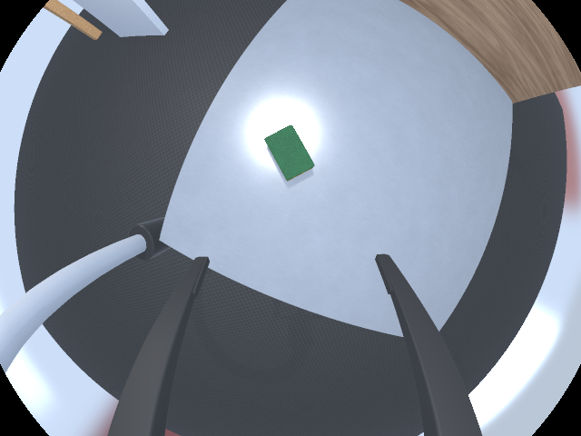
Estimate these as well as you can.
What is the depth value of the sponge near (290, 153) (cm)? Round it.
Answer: 34 centimetres
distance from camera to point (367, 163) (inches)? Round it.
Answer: 15 inches
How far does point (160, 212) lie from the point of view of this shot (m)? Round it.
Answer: 1.09 metres
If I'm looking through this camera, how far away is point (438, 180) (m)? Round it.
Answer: 0.39 metres
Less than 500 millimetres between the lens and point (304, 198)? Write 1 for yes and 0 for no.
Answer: 1
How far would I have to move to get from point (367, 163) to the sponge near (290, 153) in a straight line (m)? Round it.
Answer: 0.16 metres
